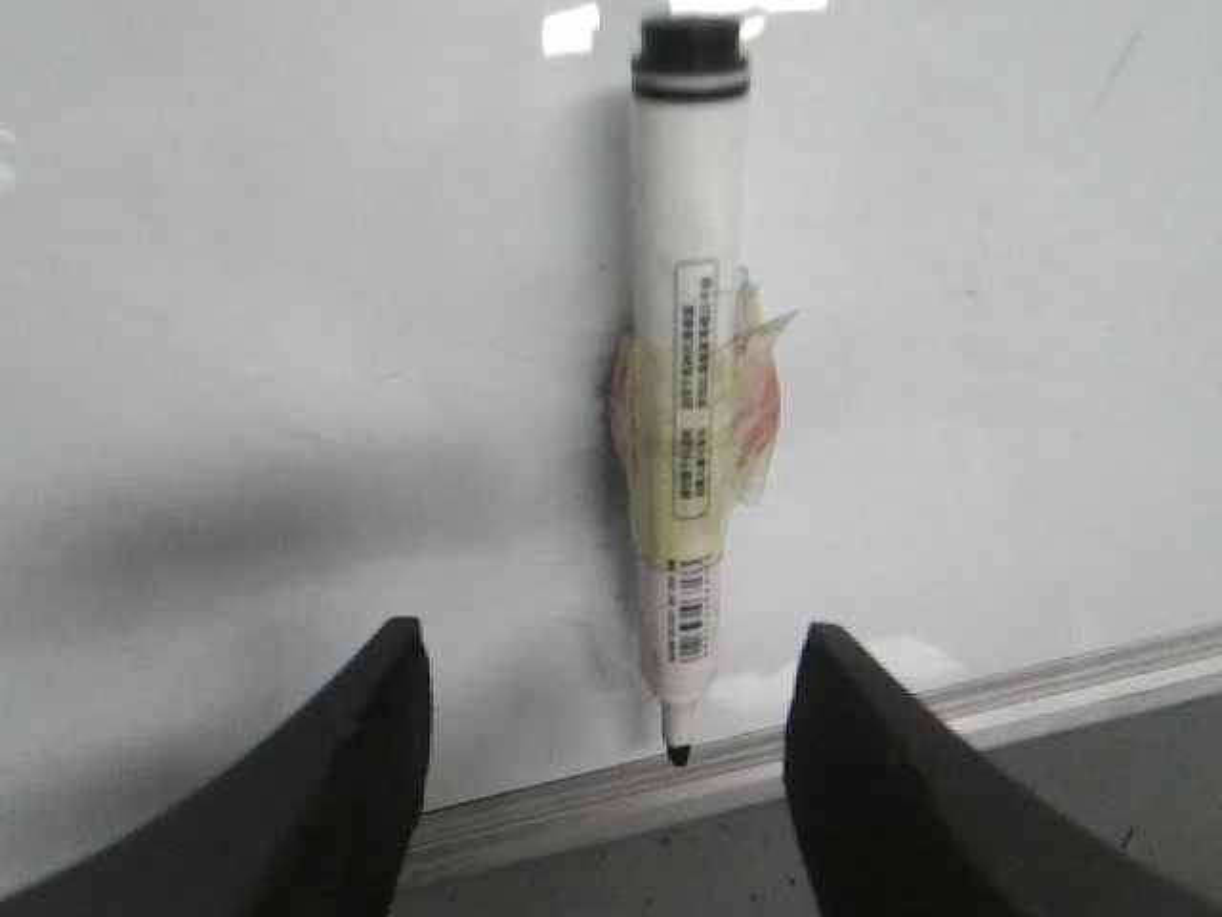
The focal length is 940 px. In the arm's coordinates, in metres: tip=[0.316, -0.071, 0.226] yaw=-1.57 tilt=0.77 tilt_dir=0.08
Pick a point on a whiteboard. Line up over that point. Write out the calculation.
Whiteboard: at (316, 247)
Where the gripper would land: (628, 753)
Gap right in the picture ≈ -0.049 m
Gap up in the picture ≈ 0.069 m
Picture right, in the arm's axes = (cos(yaw), sin(yaw)) = (cos(-1.57), sin(-1.57)) = (0.001, -1.000)
Picture up, in the arm's axes = (-sin(yaw), cos(yaw)) = (1.000, 0.001)
Move = gap right · picture right + gap up · picture up = -0.049 · (0.001, -1.000) + 0.069 · (1.000, 0.001) = (0.069, 0.049) m
Target = tip + move = (0.316, -0.071) + (0.069, 0.049) = (0.385, -0.022) m
Length of the move = √(0.069² + 0.049²) = 0.085 m
Lined up already (within 0.02 m)? 0.085 ≥ 0.02, so no
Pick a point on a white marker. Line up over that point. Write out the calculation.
White marker: at (690, 71)
Where the gripper would land: (628, 753)
Gap right in the picture ≈ 0.010 m
Gap up in the picture ≈ 0.072 m
Picture right, in the arm's axes = (cos(yaw), sin(yaw)) = (cos(-1.57), sin(-1.57)) = (0.001, -1.000)
Picture up, in the arm's axes = (-sin(yaw), cos(yaw)) = (1.000, 0.001)
Move = gap right · picture right + gap up · picture up = 0.010 · (0.001, -1.000) + 0.072 · (1.000, 0.001) = (0.072, -0.010) m
Target = tip + move = (0.316, -0.071) + (0.072, -0.010) = (0.388, -0.081) m
Length of the move = √(0.072² + (-0.010)²) = 0.073 m
Lined up already (within 0.02 m)? 0.073 ≥ 0.02, so no
